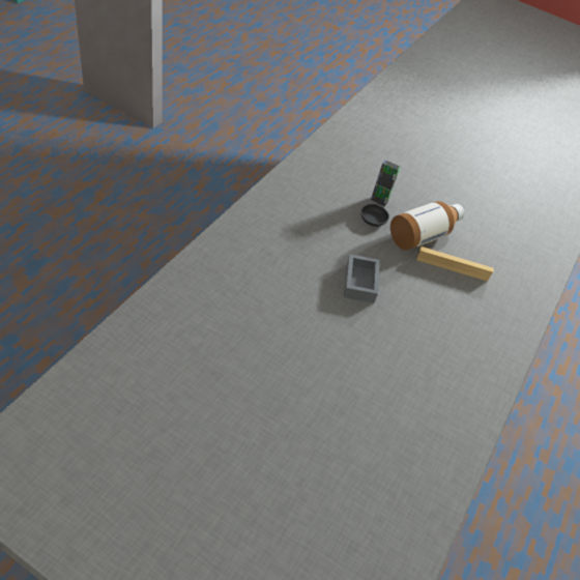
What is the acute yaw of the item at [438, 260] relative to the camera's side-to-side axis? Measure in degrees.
15 degrees
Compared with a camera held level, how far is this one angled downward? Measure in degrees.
49 degrees
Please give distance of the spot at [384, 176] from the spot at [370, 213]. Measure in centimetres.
7 centimetres
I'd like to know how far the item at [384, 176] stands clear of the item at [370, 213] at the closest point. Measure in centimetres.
2 centimetres
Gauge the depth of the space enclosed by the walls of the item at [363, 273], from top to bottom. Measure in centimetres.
2 centimetres
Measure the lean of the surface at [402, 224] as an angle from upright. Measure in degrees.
1 degree
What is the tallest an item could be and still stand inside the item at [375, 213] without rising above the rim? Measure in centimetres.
1 centimetre
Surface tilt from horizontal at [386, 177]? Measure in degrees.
90 degrees
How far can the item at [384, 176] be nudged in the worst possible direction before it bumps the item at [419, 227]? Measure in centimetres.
6 centimetres
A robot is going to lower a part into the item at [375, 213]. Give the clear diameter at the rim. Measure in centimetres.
5 centimetres
